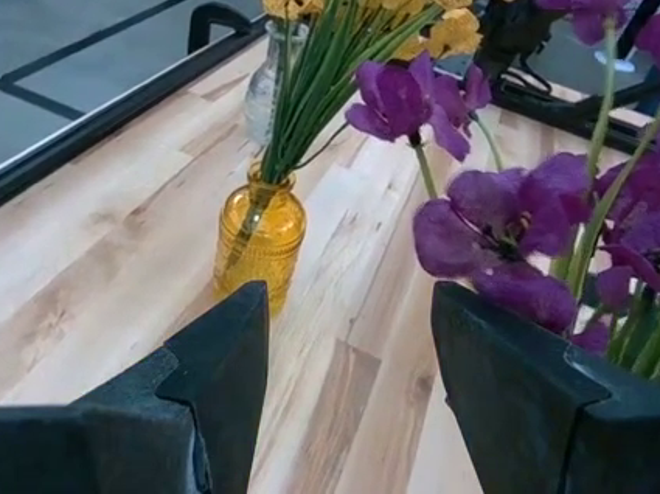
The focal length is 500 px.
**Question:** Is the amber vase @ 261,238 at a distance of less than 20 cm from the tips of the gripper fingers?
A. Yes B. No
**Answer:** B

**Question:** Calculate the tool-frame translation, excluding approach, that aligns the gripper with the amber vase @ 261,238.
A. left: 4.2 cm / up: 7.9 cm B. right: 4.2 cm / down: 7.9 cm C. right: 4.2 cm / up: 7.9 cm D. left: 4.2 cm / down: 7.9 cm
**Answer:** D

